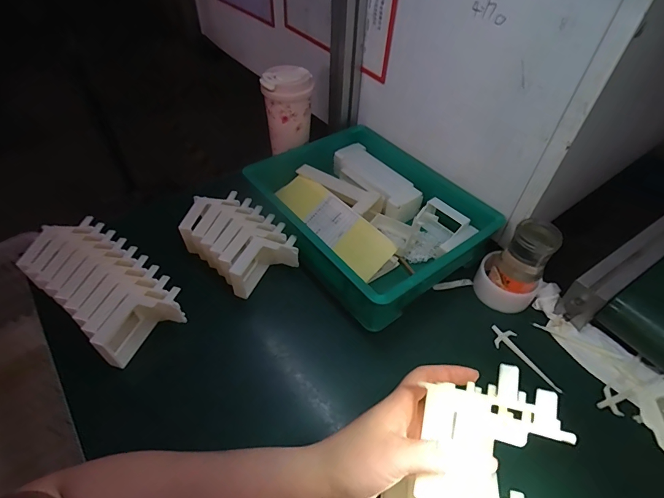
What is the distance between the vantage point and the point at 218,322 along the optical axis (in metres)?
0.523

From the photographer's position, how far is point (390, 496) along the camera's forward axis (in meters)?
0.340

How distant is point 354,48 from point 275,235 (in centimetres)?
37.1

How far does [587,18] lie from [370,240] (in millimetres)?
354

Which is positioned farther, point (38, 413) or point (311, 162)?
point (38, 413)

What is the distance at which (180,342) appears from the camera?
0.502m

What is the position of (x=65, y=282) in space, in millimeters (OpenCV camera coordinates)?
(-352, 44, 500)

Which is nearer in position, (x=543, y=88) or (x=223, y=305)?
(x=543, y=88)

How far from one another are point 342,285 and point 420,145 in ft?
0.981

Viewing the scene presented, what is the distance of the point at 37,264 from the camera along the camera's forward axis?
0.518 metres

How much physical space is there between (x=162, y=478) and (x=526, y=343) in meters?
0.456

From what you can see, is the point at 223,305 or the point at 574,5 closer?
the point at 574,5

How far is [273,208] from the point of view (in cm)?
59.9

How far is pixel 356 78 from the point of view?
0.709m

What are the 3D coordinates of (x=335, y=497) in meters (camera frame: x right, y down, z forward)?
(0.002, 0.169, 0.257)

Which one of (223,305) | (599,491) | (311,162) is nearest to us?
(599,491)

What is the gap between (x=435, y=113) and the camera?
60.6cm

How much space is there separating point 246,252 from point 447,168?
1.138 ft

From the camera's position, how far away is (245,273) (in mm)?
575

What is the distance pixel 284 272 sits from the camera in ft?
1.931

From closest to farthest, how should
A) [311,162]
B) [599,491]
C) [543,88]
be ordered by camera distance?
[599,491] < [543,88] < [311,162]

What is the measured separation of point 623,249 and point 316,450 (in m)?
0.507

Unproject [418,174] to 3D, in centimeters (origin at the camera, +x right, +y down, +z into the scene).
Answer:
(15.4, -13.2, 67.0)
